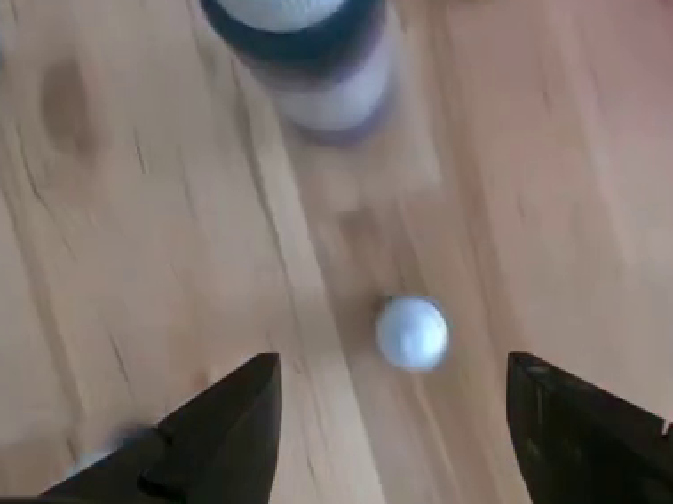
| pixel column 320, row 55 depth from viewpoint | 106 millimetres |
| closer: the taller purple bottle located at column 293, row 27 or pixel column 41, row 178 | the taller purple bottle located at column 293, row 27 |
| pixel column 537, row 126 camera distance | 176 millimetres |
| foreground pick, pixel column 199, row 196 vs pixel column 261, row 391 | pixel column 261, row 391 |
